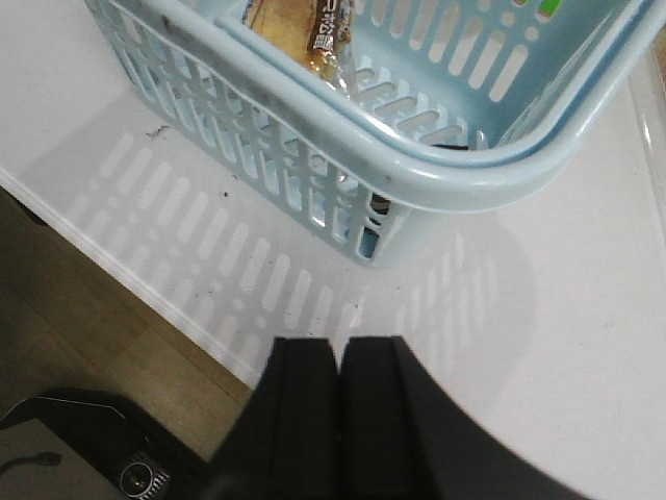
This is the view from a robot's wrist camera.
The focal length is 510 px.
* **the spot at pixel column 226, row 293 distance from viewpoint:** 349mm.
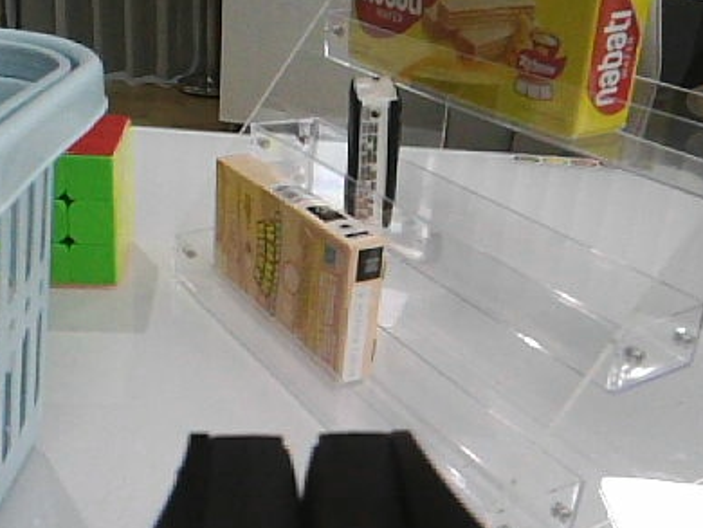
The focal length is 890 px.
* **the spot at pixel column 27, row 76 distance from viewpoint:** 368mm.
